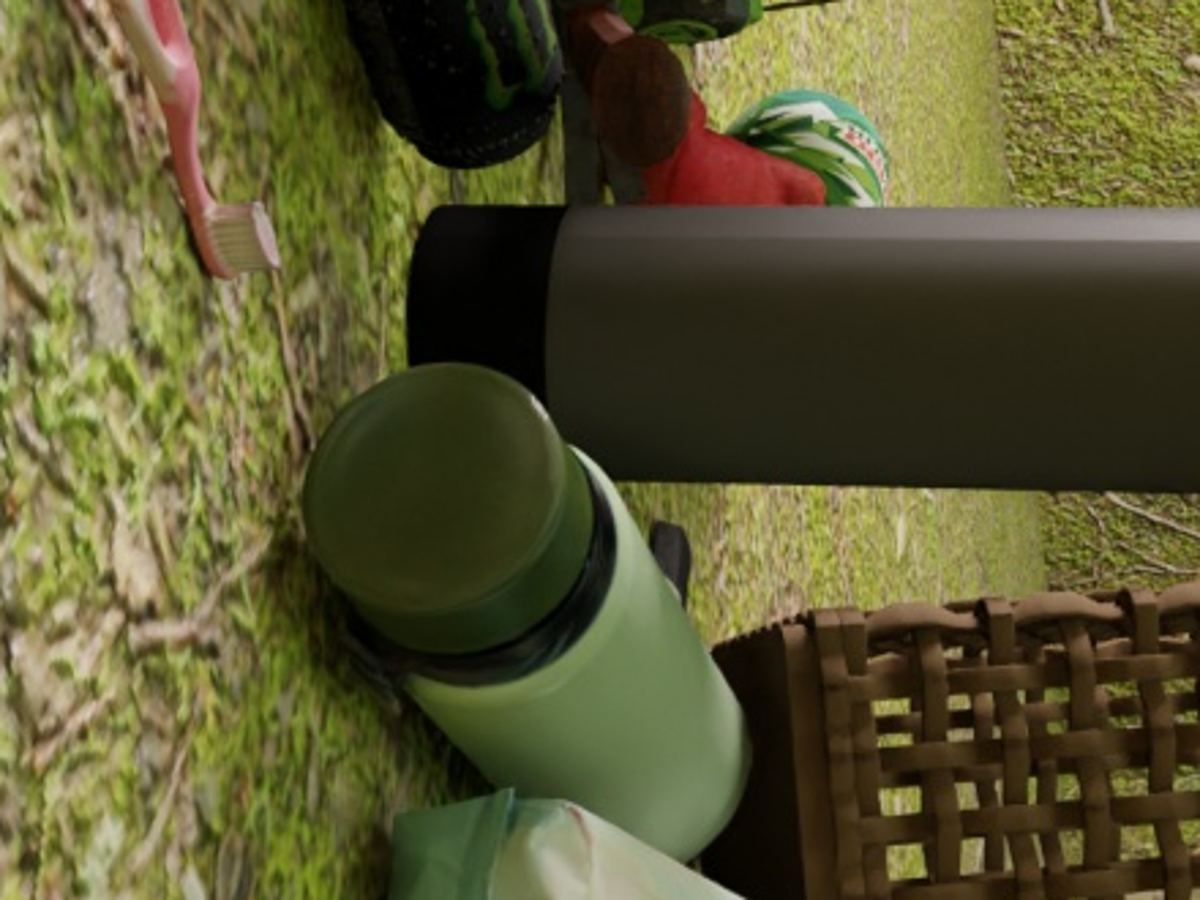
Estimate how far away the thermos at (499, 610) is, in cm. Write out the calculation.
Edges: (337, 413), (734, 812)
Physical size across the view ≈ 15.5 cm
Size in pixels = sqrt((734 - 337)^2 + (812 - 413)^2) = 563 px
Focal length ≈ 2500 px
Depth = focal length * physical size / size in pixels = 2500 * 15.5 / 563 = 68.8 cm
